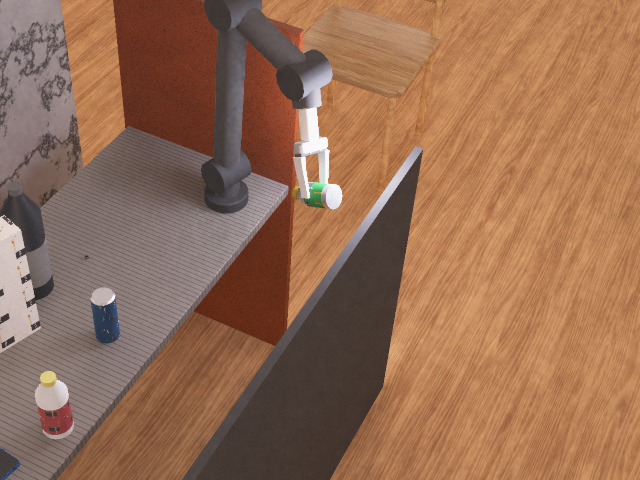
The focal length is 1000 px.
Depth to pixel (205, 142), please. Looks like 2.68 m.
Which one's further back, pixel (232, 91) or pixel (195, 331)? My answer is pixel (195, 331).
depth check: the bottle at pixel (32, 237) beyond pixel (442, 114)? no
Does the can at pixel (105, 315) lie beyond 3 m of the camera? no
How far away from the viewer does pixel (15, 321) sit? About 2.17 m from the camera.
